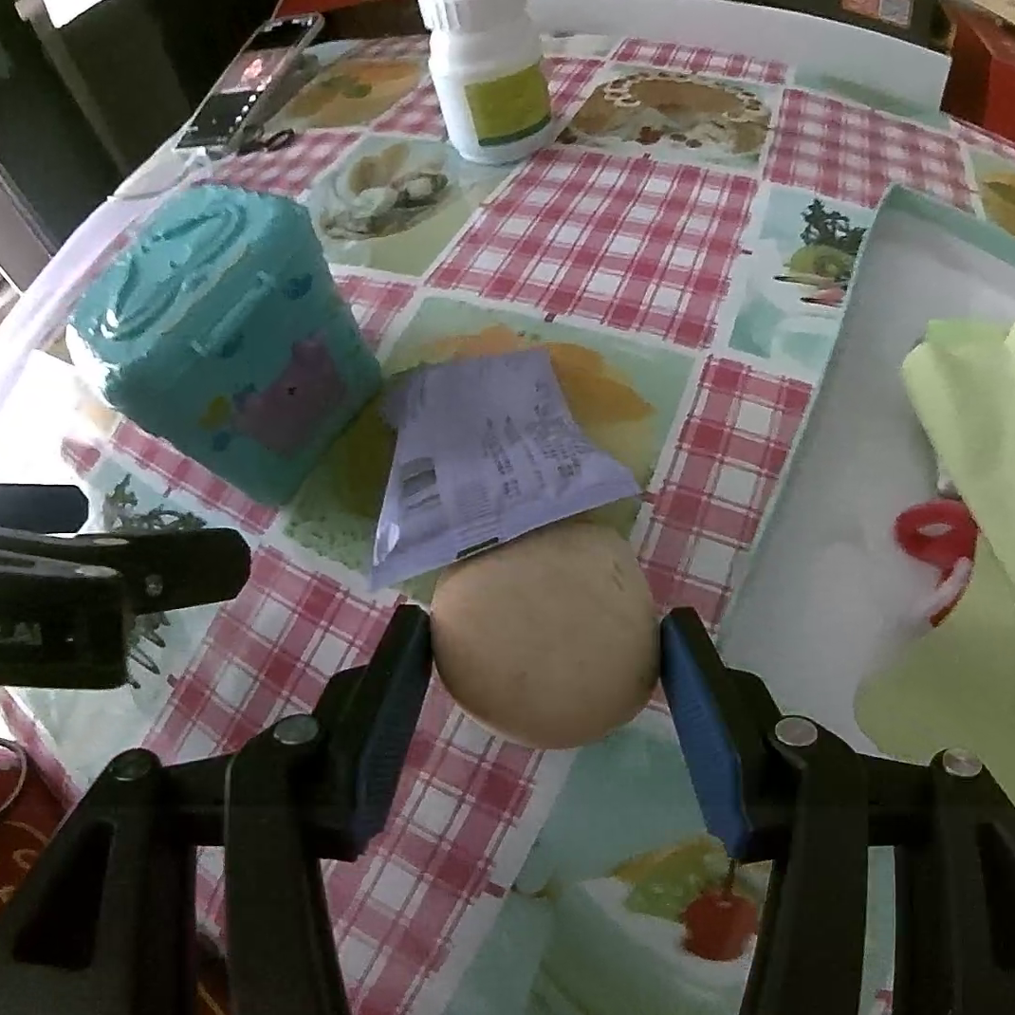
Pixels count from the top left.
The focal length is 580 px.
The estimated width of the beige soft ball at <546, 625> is 2 inches.
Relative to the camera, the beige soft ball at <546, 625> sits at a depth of 4 inches.
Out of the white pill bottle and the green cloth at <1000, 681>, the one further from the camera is the white pill bottle.
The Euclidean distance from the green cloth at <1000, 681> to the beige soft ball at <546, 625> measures 5 inches.
